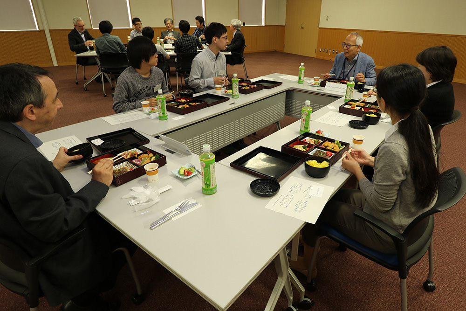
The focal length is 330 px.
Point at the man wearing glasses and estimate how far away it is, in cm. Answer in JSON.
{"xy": [210, 60], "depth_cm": 293.3}
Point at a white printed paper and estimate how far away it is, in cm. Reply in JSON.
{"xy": [300, 199], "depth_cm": 128.9}
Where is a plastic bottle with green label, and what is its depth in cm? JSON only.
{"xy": [208, 170], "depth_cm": 127.7}
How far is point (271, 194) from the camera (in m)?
1.29
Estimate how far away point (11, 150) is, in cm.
102.4
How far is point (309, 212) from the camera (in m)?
1.22
